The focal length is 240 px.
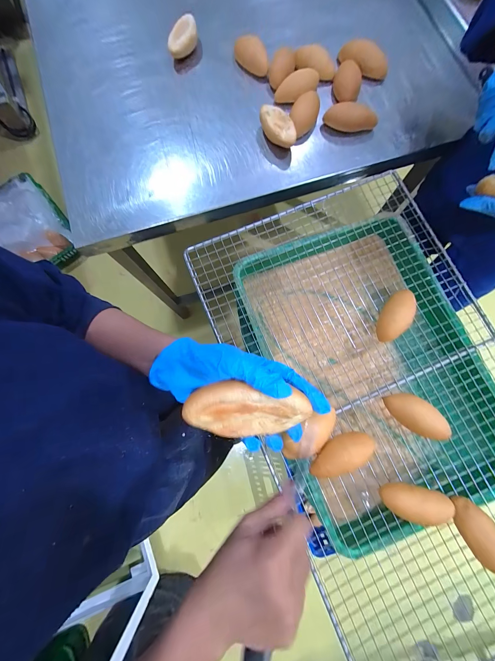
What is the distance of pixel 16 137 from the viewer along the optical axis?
1.575 m

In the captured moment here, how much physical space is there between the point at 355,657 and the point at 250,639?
382 mm

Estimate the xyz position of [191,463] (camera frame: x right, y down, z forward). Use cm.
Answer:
(-9.5, 22.2, 40.2)

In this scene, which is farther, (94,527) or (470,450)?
(470,450)

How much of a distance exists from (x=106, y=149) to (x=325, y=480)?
91.6 cm

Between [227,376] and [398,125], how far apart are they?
752 millimetres

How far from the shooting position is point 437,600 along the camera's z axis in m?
0.400

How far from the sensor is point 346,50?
1.845 feet

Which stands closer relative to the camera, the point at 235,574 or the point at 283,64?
the point at 235,574

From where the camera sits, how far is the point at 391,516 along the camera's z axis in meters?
0.432

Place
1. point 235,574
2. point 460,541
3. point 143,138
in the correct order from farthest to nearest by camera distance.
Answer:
point 143,138 → point 460,541 → point 235,574

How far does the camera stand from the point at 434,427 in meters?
0.427

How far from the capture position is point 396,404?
0.446 meters

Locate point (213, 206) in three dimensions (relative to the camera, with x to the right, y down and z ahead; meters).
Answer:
(-0.075, -0.274, 0.537)

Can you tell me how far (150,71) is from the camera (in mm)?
630

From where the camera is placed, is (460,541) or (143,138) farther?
(143,138)

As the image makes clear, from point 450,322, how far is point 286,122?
0.550 m

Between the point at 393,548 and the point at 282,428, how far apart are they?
414mm

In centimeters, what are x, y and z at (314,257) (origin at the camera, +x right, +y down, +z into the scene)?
(15.2, -16.5, 54.9)

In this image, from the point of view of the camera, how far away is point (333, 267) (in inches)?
20.92

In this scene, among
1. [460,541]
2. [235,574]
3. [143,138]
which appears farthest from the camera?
[143,138]

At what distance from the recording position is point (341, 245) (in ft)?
1.799

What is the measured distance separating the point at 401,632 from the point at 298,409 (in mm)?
499
